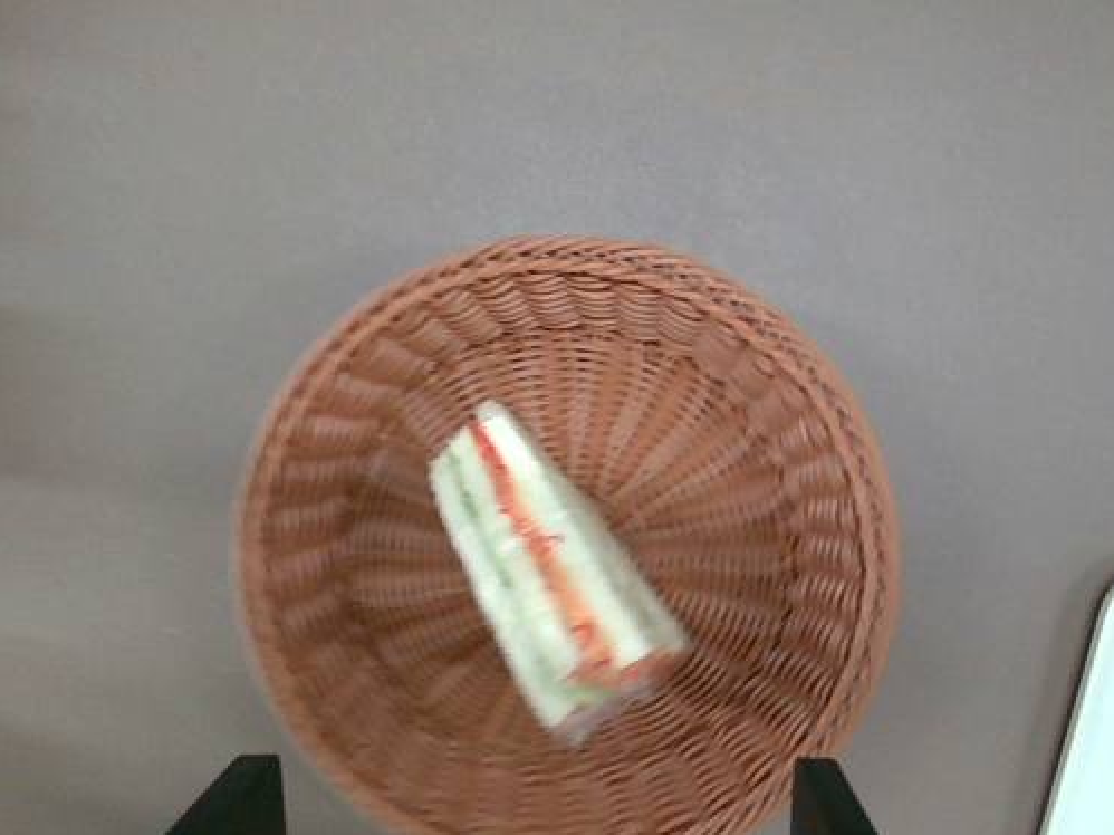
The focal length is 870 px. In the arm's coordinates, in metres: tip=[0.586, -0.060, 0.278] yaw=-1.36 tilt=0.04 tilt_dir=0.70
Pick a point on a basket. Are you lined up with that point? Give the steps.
Basket: at (771, 425)
Where the gripper would land: (583, 576)
Gap right in the picture ≈ 0.084 m
Gap up in the picture ≈ 0.053 m
Picture right, in the arm's axes = (cos(yaw), sin(yaw)) = (cos(-1.36), sin(-1.36)) = (0.209, -0.978)
Picture up, in the arm's axes = (-sin(yaw), cos(yaw)) = (0.978, 0.209)
Move = gap right × picture right + gap up × picture up = 0.084 × (0.209, -0.978) + 0.053 × (0.978, 0.209) = (0.069, -0.071) m
Goal = tip + move = (0.586, -0.060) + (0.069, -0.071) = (0.655, -0.131) m
Length of the move = √(0.069² + (-0.071)²) = 0.099 m
Lined up (within 0.02 m)? 0.099 ≥ 0.02, so no
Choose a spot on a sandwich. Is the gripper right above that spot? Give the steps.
Sandwich: at (548, 570)
Where the gripper would land: (583, 576)
Gap right in the picture ≈ -0.014 m
Gap up in the picture ≈ 0.001 m
Picture right, in the arm's axes = (cos(yaw), sin(yaw)) = (cos(-1.36), sin(-1.36)) = (0.209, -0.978)
Picture up, in the arm's axes = (-sin(yaw), cos(yaw)) = (0.978, 0.209)
Move = gap right × picture right + gap up × picture up = -0.014 × (0.209, -0.978) + 0.001 × (0.978, 0.209) = (-0.002, 0.014) m
Goal = tip + move = (0.586, -0.060) + (-0.002, 0.014) = (0.584, -0.046) m
Length of the move = √((-0.002)² + 0.014²) = 0.014 m
Lined up (within 0.02 m)? 0.014 < 0.02, so yes
